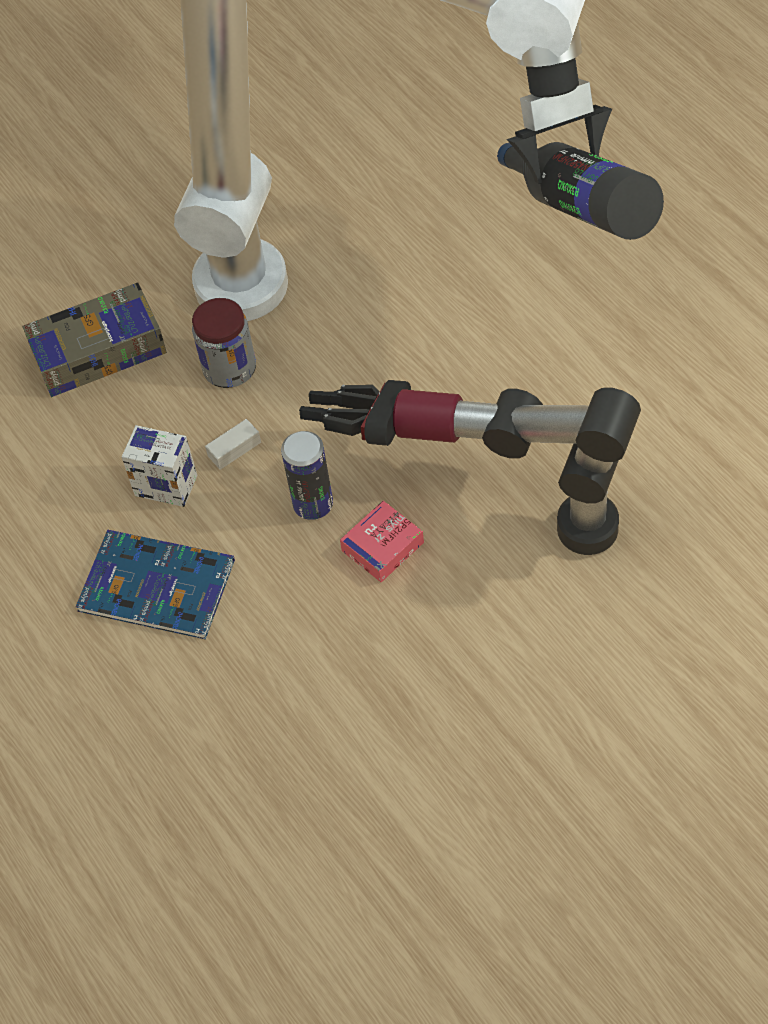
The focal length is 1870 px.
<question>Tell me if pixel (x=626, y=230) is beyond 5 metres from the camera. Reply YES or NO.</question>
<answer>NO</answer>
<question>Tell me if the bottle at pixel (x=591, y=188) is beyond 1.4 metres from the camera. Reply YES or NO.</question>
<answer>YES</answer>
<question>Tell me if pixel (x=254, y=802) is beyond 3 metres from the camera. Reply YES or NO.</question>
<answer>NO</answer>
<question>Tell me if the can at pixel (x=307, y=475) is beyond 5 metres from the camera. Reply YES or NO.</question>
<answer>NO</answer>
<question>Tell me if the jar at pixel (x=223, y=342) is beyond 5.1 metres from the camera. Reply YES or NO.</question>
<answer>NO</answer>
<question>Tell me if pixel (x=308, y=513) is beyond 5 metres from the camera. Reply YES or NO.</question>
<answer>NO</answer>
